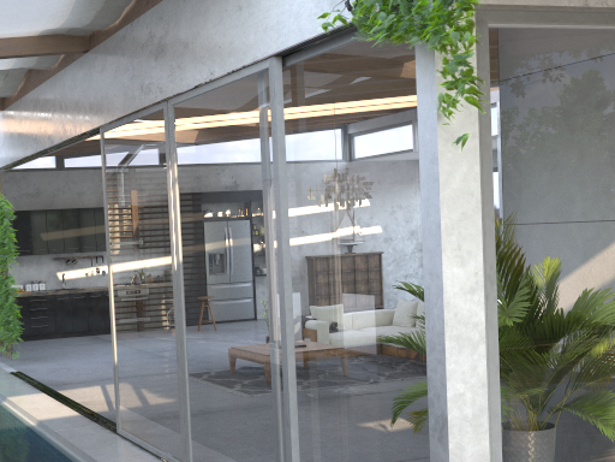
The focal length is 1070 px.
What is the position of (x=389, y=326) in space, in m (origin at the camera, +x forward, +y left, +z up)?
(5.23, -0.40, -0.47)

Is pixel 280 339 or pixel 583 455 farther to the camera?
pixel 280 339

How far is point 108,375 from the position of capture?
13.3 meters

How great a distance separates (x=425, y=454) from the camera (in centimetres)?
498

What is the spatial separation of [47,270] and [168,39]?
39.9ft

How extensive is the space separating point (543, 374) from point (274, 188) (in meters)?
1.94

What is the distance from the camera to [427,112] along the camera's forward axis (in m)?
4.70

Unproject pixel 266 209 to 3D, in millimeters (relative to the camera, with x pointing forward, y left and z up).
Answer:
(6260, 244, 122)

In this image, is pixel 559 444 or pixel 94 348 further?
pixel 94 348

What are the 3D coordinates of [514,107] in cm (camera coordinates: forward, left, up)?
(488, -90, 54)

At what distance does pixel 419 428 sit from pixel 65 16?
194 inches

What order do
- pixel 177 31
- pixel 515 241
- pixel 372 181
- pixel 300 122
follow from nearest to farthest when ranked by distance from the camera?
pixel 515 241 → pixel 372 181 → pixel 300 122 → pixel 177 31

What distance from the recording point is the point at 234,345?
22.3 feet

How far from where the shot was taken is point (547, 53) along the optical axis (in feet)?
16.3

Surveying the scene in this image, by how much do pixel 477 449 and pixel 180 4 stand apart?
13.0 feet

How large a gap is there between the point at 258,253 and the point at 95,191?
13.6 metres

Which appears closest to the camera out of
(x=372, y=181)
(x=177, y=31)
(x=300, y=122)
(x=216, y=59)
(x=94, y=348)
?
(x=372, y=181)

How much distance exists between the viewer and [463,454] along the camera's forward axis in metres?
4.67

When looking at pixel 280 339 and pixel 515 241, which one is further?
pixel 280 339

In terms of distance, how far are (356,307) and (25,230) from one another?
14.0 m

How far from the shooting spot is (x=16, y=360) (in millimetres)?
15402

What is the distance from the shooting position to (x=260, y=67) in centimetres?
623

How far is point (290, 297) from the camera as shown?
608 centimetres
